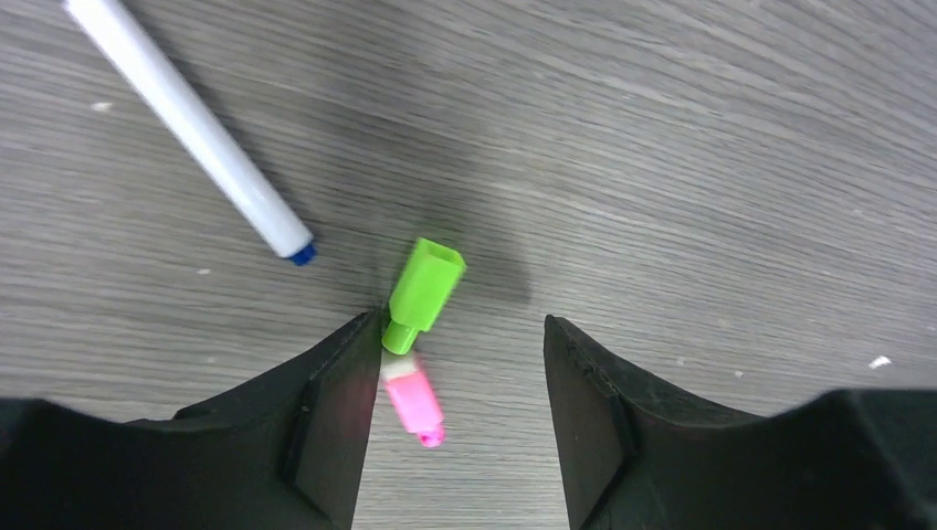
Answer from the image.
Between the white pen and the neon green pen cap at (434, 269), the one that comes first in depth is the white pen.
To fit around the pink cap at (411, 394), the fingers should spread 0.5 inches.
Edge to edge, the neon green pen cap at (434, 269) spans 0.6 inches.
